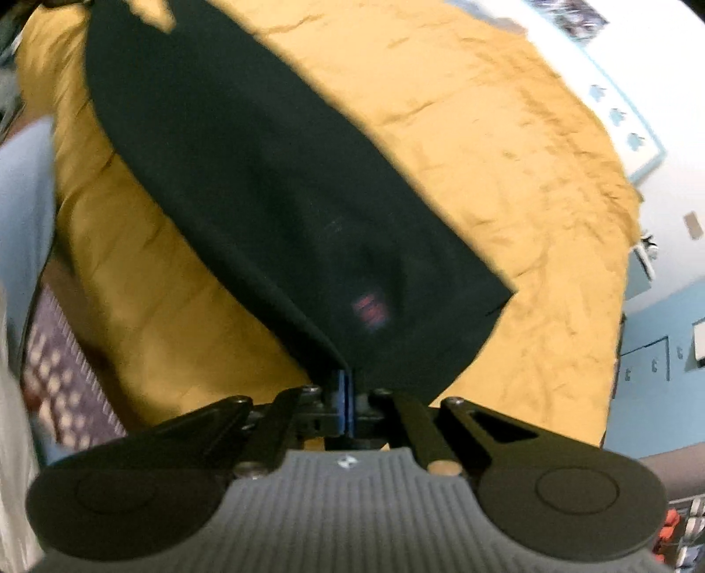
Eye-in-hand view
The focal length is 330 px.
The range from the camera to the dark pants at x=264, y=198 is 25.2 centimetres.
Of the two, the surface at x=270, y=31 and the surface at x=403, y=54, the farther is the surface at x=403, y=54.
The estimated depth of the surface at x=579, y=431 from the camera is 35.6 centimetres.
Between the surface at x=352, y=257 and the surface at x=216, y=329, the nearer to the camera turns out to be the surface at x=216, y=329.
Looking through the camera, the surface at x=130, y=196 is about 23.5 centimetres away.
